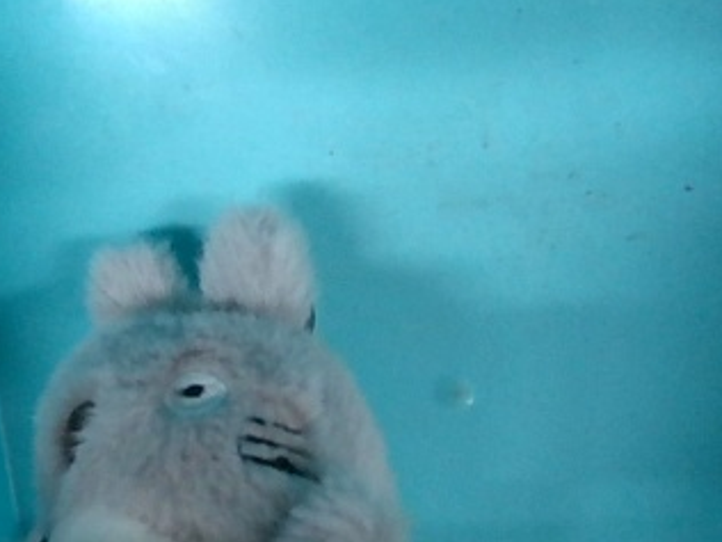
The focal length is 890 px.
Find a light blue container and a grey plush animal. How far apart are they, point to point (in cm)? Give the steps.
Light blue container: pixel (613, 101), depth ≈ 17.5 cm
Grey plush animal: pixel (222, 515), depth ≈ 12.6 cm
Offset in the image plane ≈ 10.1 cm
Depth offset = 17.5 − 12.6 = 4.9 cm
Total distance = √(offset in the image plane² + depth offset²) = √(10.1² + 4.9²) = 11.2 cm
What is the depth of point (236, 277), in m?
0.166
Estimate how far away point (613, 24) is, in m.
0.171
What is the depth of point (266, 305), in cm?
16.4
